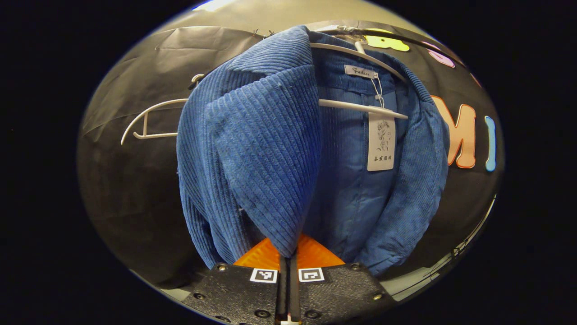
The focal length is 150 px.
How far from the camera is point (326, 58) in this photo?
0.365ft

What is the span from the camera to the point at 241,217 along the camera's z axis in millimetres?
97

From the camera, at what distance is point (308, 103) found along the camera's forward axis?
85mm

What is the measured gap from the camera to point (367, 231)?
0.168 meters

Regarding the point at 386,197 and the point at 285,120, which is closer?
the point at 285,120

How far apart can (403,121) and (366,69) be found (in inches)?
3.37

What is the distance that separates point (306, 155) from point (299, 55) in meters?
0.083

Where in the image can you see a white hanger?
(361, 107)

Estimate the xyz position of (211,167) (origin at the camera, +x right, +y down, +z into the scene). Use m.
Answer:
(-0.051, 0.002, 0.087)

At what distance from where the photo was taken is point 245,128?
0.240 feet

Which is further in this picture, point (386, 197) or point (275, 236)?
point (386, 197)

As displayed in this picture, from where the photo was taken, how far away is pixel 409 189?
12.6 cm

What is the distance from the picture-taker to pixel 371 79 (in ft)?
0.400

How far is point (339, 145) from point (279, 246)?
11.5 cm

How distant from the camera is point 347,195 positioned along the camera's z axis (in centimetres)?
15.3

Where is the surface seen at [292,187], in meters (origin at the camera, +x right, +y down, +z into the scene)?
(0.003, 0.016, 0.084)

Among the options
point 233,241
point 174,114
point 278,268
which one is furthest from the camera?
point 174,114

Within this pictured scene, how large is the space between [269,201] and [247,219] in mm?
35
